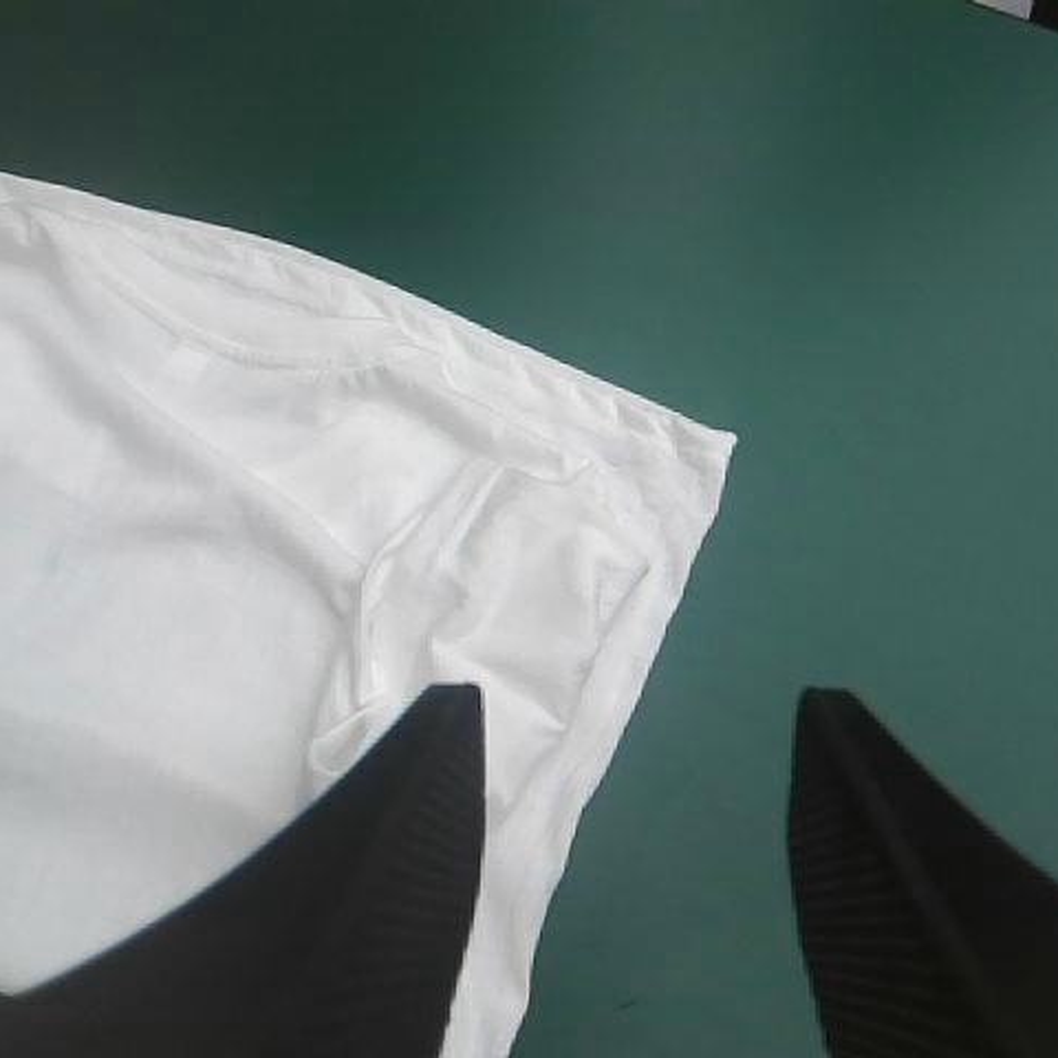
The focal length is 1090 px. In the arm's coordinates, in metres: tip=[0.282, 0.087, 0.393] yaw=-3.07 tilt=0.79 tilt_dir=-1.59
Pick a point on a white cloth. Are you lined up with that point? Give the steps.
White cloth: at (250, 497)
Spot straight below the gripper: (544, 909)
Error right in the image: about -0.127 m
Error up in the image: about 0.154 m
Image right, in the arm's axes = (cos(yaw), sin(yaw)) = (cos(-3.07), sin(-3.07)) = (-0.997, -0.072)
Image up, in the arm's axes = (-sin(yaw), cos(yaw)) = (0.072, -0.997)
Move = error right * image right + error up * image up = -0.127 * (-0.997, -0.072) + 0.154 * (0.072, -0.997) = (0.138, -0.144) m
New position = tip + move = (0.282, 0.087) + (0.138, -0.144) = (0.420, -0.057) m
Length of the move = sqrt(0.138^2 + (-0.144)^2) = 0.199 m
Lined up (within 0.02 m)? 0.199 >= 0.02, so no
